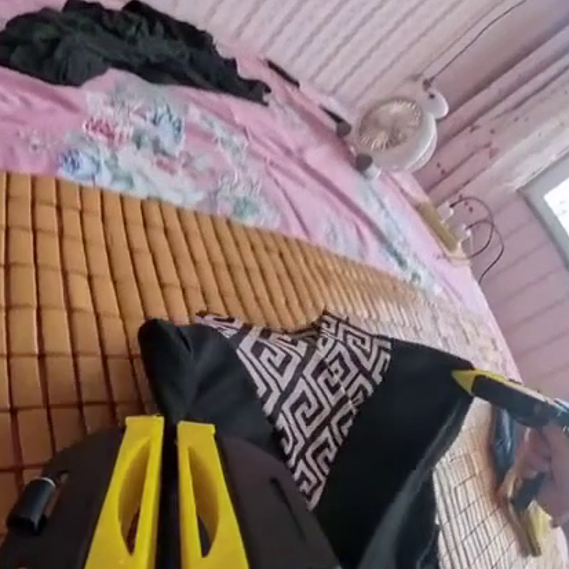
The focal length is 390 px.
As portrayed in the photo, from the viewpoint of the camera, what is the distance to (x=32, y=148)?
484mm

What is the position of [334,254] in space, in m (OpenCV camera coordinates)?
(0.106, -0.066, 0.861)

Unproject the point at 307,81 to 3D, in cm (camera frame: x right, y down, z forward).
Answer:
(15.6, -99.2, 187.4)

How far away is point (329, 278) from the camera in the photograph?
77.7 centimetres

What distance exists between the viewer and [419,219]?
1.67 m

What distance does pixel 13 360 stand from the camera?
289 millimetres

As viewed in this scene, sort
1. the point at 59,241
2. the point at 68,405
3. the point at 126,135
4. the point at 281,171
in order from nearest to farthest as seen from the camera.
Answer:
the point at 68,405
the point at 59,241
the point at 126,135
the point at 281,171

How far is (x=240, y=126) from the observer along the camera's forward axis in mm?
981

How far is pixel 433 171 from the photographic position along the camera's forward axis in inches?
103.14

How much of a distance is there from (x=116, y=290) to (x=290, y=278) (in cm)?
32.2

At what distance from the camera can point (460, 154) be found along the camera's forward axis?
2533 mm

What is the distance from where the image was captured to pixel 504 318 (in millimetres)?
2375

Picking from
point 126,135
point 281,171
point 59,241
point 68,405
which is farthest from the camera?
point 281,171

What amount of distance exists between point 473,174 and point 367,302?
2.13m

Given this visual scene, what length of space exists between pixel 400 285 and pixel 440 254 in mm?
661

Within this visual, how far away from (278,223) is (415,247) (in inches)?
29.51

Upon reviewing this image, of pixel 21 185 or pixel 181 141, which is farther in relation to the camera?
pixel 181 141

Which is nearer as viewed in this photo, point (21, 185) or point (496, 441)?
point (21, 185)

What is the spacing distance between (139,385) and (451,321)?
1.10 metres

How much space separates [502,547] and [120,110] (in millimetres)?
1265

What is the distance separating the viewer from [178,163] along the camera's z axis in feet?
2.24

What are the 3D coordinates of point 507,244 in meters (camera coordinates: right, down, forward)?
(1.434, -0.339, 2.426)

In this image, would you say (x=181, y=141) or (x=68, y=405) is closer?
(x=68, y=405)
